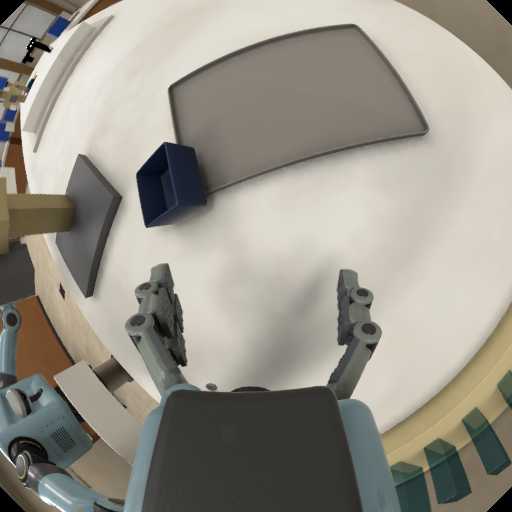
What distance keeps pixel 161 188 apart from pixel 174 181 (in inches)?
3.96

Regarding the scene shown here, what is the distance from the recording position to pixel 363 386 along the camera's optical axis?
257 millimetres

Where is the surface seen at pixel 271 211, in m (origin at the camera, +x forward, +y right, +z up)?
(0.263, 0.020, 0.057)

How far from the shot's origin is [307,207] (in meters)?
0.249

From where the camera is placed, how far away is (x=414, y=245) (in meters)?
0.216

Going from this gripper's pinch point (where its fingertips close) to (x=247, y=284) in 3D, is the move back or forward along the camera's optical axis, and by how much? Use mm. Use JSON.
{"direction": "forward", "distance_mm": 141}

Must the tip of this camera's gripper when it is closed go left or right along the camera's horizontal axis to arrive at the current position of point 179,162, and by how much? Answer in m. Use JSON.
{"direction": "left", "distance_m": 0.094}

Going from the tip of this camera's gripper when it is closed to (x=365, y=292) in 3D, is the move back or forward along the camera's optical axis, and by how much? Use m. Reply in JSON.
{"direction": "back", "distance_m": 0.034}

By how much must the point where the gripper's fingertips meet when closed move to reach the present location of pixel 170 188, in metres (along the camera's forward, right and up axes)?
(0.145, -0.132, 0.125)

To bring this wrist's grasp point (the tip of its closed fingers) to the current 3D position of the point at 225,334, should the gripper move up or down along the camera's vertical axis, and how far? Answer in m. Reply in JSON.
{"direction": "down", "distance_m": 0.102}

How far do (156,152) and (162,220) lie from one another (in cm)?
9.2

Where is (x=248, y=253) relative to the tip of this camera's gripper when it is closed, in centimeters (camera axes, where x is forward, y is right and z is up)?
(13.4, -1.0, 2.4)

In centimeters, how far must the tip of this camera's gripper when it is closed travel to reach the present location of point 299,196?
15.3

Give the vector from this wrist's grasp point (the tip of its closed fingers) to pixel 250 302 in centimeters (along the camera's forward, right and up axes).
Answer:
(14.3, -0.8, -4.5)

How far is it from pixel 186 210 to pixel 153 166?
9.6 cm

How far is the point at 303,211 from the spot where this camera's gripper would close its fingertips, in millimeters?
145

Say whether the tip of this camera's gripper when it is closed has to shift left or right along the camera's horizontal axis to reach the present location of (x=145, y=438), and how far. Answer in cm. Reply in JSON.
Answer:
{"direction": "left", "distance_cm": 3.0}

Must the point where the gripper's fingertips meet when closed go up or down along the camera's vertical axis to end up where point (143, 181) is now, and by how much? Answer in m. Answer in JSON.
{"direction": "up", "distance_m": 0.134}

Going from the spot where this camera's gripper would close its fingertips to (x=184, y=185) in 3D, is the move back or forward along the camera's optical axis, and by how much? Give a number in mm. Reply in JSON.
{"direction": "forward", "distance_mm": 82}

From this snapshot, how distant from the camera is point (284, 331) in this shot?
0.280 meters
